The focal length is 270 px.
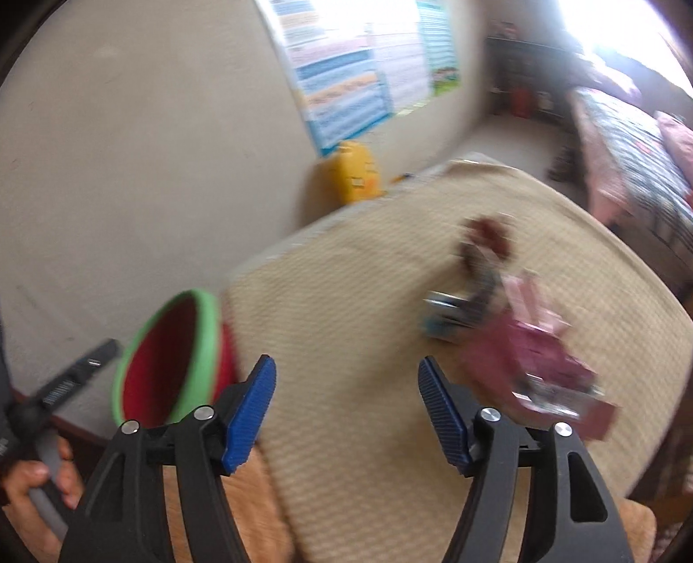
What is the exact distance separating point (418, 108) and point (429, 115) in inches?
4.77

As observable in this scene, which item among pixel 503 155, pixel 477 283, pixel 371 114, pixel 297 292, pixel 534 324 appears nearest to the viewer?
pixel 534 324

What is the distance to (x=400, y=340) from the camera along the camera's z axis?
10.17 inches

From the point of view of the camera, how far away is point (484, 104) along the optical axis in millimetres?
1556

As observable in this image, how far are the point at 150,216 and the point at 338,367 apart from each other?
48.7cm

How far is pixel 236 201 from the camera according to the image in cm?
58.8

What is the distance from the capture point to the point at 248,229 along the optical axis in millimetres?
644

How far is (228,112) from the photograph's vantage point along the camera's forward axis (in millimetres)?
473

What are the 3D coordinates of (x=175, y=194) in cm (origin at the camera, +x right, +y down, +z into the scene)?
(-35.9, -18.6, 46.5)

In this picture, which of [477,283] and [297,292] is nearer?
[477,283]

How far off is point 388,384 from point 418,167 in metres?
1.146

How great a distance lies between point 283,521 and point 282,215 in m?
0.681

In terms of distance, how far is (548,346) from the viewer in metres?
0.165

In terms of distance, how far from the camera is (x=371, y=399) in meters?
0.227

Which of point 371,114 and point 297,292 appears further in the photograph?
point 371,114

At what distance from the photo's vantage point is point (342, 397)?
0.772 ft

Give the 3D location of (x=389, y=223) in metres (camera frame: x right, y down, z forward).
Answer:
(0.060, -0.083, 0.376)
